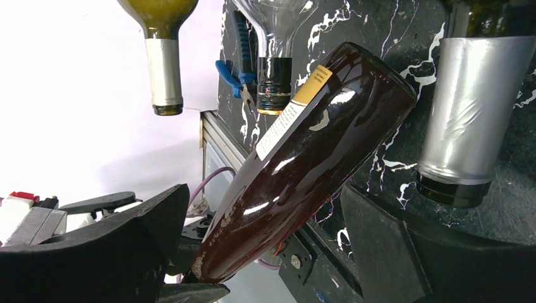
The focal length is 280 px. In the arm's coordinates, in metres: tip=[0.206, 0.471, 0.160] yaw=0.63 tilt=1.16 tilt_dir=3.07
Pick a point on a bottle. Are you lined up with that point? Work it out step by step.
Bottle: at (310, 158)
Spot straight below the gripper: (418, 156)
Error right in the picture ≈ -0.020 m
Error up in the picture ≈ 0.007 m
Picture right, in the arm's axes = (cos(yaw), sin(yaw)) = (cos(0.63), sin(0.63)) = (0.808, 0.589)
Picture up, in the arm's axes = (-sin(yaw), cos(yaw)) = (-0.589, 0.808)
Move = error right × picture right + error up × picture up = -0.020 × (0.808, 0.589) + 0.007 × (-0.589, 0.808) = (-0.020, -0.006) m
Target = tip + move = (0.206, 0.471) + (-0.020, -0.006) = (0.186, 0.465) m
Distance to move = √((-0.020)² + (-0.006)²) = 0.021 m
Lined up (within 0.02 m)? 0.021 ≥ 0.02, so no
